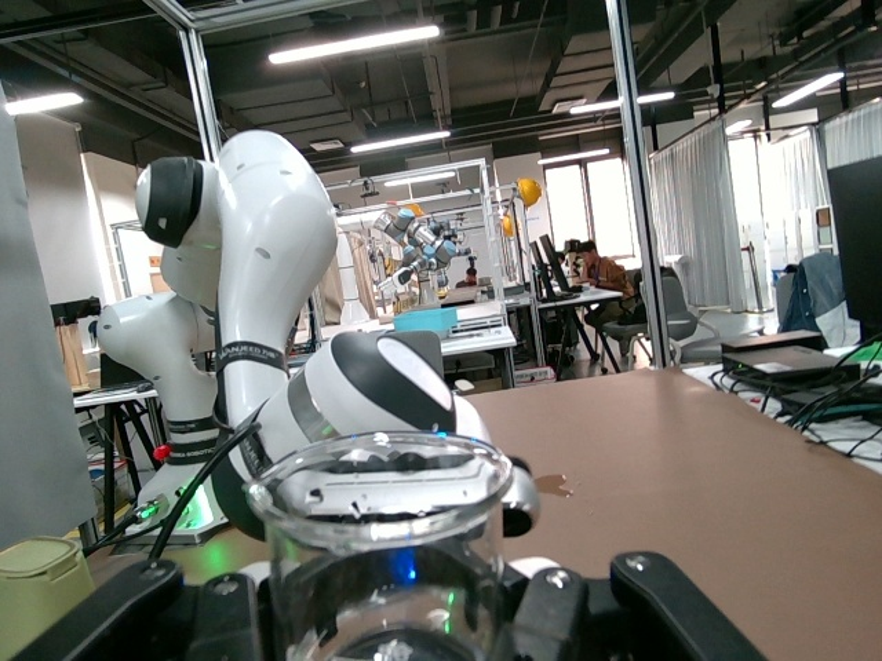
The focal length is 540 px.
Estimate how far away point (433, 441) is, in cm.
14.8
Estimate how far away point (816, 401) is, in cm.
97.2
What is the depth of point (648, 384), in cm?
135.9
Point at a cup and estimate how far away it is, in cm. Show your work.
Position in the image: (393, 558)
Opposite edges: (270, 546), (500, 546)
Apparent size = 500 - 270 = 230 px
True size ~ 4.8 cm
Distance from the camera = focal length * true size / apparent size = 540 * 4.8 / 230 = 11.3 cm
